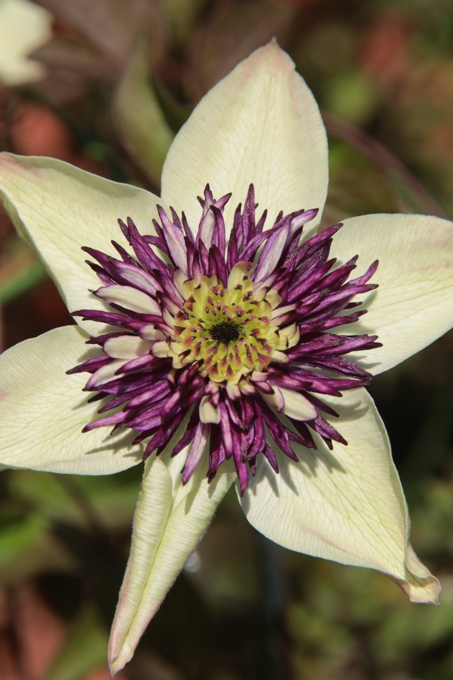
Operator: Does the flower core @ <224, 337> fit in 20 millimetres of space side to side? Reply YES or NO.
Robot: NO.
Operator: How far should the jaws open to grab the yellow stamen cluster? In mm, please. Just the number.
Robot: 16
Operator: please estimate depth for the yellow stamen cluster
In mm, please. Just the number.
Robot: 144
